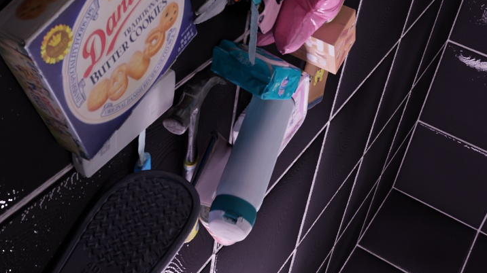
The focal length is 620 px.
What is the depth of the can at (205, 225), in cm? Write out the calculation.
Opposite edges: (200, 204), (228, 245)
True span across the line of sight ≈ 8.3 cm
Span in pixels = √((228 − 200)² + (245 − 204)²) = 50 px
Distance from the camera = focal length × true span / span in pixels = 620 × 8.3 / 50 = 102.9 cm
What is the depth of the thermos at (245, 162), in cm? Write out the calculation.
Opposite edges: (274, 100), (221, 244)
True span across the line of sight ≈ 21.7 cm
Span in pixels = √((274 − 221)² + (244 − 100)²) = 153 px
Distance from the camera = focal length × true span / span in pixels = 620 × 21.7 / 153 = 87.9 cm
